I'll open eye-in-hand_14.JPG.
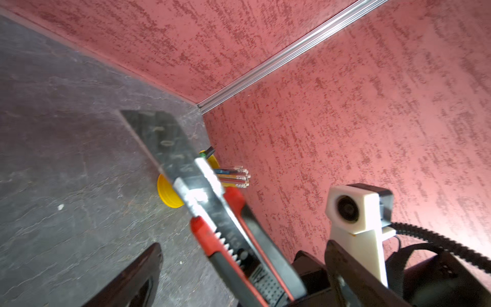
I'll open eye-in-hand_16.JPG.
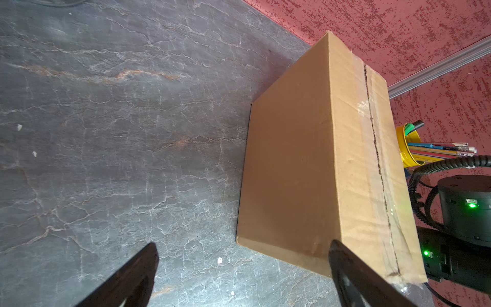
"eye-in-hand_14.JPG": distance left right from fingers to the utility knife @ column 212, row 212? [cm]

1.4 cm left.

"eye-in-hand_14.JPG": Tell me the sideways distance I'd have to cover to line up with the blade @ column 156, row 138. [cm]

I'd say 3.5 cm left.

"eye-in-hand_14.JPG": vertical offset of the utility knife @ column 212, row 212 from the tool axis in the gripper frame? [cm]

Shift 2.5 cm up to line up.

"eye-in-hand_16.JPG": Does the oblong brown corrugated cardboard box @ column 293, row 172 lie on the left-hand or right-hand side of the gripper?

Right, as far as I can tell.

